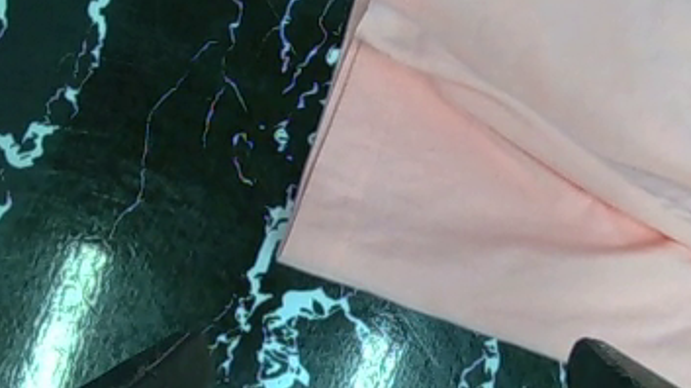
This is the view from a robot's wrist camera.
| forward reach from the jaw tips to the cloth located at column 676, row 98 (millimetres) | 228 |
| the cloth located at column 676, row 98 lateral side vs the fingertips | right |
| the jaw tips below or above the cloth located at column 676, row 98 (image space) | below |
